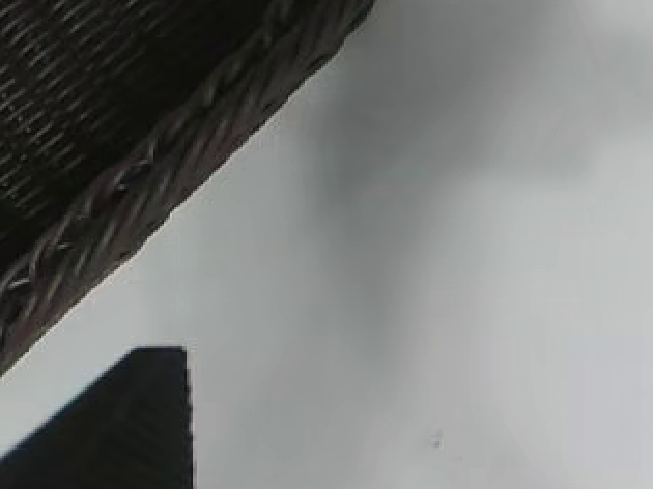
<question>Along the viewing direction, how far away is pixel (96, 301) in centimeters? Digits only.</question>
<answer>35.9</answer>
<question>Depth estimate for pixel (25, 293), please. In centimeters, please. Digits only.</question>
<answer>28.2</answer>
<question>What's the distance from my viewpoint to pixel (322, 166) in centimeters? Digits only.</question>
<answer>33.2</answer>
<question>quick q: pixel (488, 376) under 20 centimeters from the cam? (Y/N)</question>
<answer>N</answer>
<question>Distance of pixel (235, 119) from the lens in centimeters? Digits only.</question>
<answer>24.7</answer>
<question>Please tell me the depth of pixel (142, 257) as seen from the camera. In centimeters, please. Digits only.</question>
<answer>35.3</answer>
